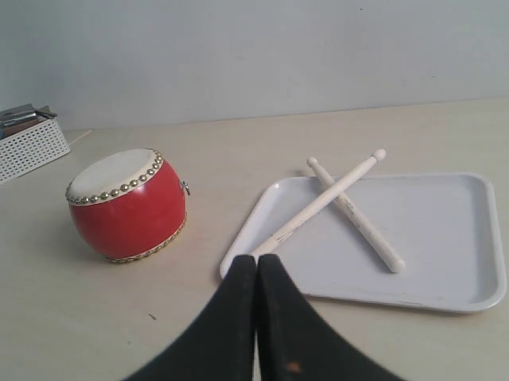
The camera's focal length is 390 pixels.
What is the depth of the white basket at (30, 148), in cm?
84.7
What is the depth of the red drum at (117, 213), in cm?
45.3
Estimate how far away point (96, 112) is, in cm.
100.0
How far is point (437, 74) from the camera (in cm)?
59.7
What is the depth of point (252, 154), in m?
0.659
